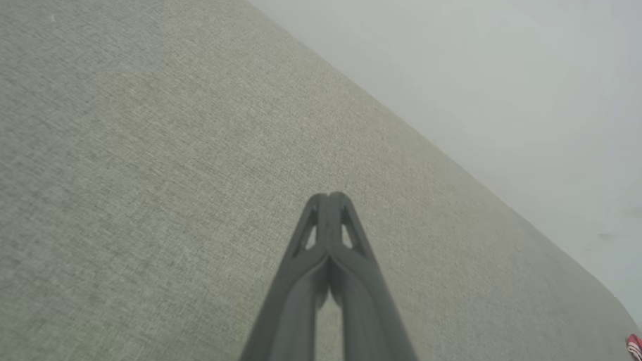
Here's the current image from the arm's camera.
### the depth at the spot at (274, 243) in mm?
209 mm

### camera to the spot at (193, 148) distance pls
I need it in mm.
216 mm

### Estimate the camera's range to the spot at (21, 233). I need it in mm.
145 mm

